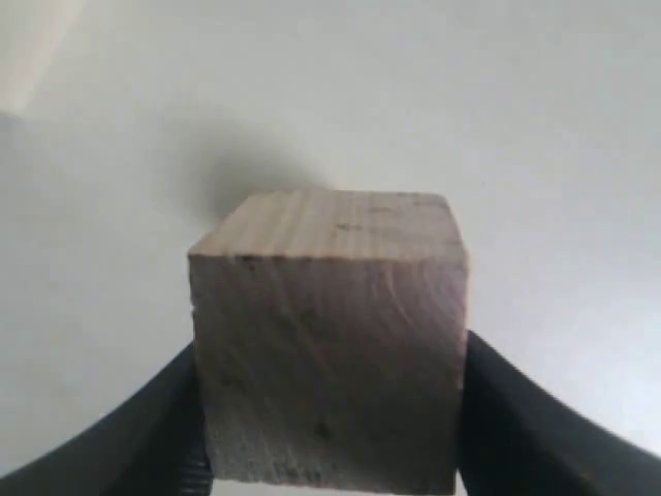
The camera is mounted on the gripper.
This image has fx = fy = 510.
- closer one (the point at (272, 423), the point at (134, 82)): The point at (272, 423).
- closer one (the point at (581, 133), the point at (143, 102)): The point at (143, 102).
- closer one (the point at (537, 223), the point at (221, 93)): The point at (221, 93).
